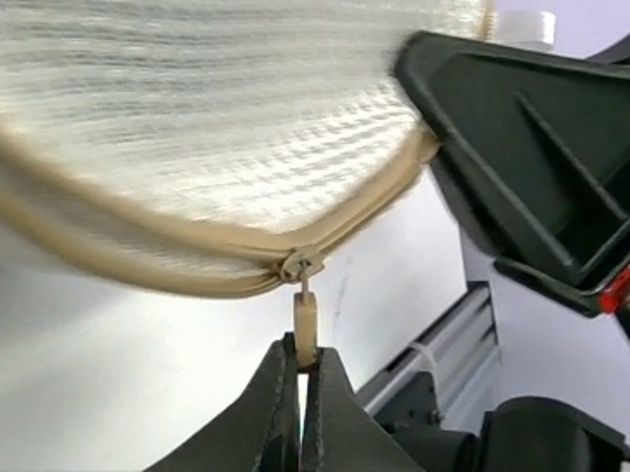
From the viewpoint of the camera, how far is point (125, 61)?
0.128 metres

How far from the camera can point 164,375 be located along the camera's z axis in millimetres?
299

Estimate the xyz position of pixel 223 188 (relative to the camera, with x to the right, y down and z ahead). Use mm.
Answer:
(-19, -10, 143)

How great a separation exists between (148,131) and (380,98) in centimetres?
6.6

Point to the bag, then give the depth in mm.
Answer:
[131,47], 128 mm

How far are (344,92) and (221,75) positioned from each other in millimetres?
35

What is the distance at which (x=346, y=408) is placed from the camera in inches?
4.03

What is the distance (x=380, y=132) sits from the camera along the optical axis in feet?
0.571

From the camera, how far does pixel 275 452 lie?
0.281ft

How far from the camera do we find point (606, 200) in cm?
19.2

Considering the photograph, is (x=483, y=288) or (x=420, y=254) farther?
(x=483, y=288)

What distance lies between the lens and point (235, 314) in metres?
0.345

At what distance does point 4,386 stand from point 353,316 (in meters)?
0.252

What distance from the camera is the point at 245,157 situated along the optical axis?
0.149 metres

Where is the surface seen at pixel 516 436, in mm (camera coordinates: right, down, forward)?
(115, 115, 379)

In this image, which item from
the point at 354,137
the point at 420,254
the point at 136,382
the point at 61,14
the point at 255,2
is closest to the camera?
the point at 61,14

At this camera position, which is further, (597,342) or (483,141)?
(597,342)

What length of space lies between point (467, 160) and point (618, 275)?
0.055m
